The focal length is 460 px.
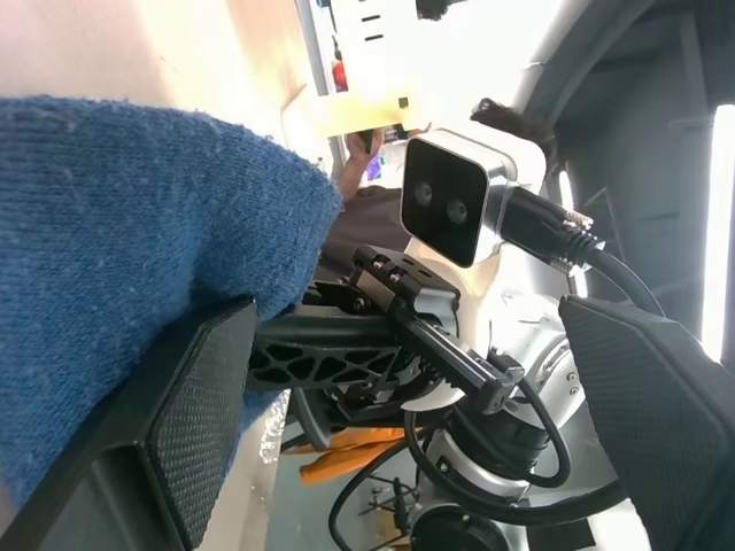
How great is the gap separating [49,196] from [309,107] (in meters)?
0.411

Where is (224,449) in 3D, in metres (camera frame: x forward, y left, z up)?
(0.077, 0.025, -0.029)

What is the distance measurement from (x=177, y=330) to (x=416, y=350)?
3.44 inches

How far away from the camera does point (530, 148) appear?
148 mm

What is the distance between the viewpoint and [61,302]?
2.51 inches

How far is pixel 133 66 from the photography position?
17.3 centimetres

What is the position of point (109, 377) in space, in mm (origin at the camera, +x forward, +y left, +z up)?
(72, 42, -16)

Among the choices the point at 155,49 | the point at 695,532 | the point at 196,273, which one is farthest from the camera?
the point at 155,49

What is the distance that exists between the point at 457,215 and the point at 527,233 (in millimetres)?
23

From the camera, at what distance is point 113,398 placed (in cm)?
6.0

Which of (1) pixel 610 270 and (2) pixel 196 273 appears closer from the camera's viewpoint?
(2) pixel 196 273

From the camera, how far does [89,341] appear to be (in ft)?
0.224

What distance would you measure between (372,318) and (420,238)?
0.115 feet

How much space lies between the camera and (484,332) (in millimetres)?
178

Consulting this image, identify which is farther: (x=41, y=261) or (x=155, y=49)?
(x=155, y=49)

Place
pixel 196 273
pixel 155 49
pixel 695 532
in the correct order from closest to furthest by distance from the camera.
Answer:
1. pixel 695 532
2. pixel 196 273
3. pixel 155 49

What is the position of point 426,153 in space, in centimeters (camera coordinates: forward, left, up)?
(15.1, -1.9, 4.1)

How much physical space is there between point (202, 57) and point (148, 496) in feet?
0.806

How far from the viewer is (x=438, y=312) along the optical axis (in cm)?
16.2

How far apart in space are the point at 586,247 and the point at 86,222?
0.392 ft

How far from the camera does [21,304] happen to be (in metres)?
0.060

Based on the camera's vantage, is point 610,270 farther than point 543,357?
No

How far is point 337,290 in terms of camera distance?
168 mm
